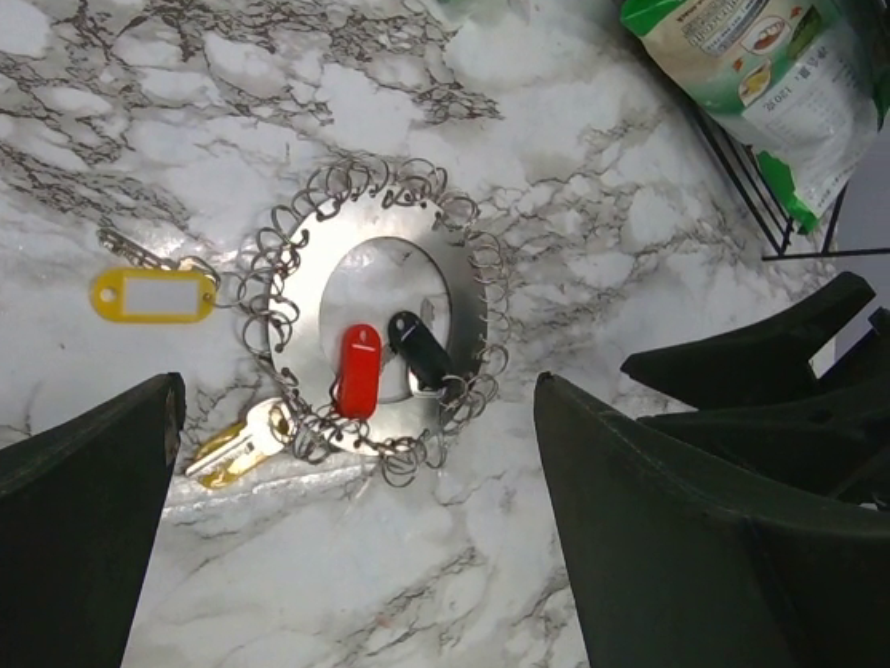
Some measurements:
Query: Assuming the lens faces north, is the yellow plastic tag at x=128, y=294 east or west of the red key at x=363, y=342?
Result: west
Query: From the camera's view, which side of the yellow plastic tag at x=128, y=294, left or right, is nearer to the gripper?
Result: right
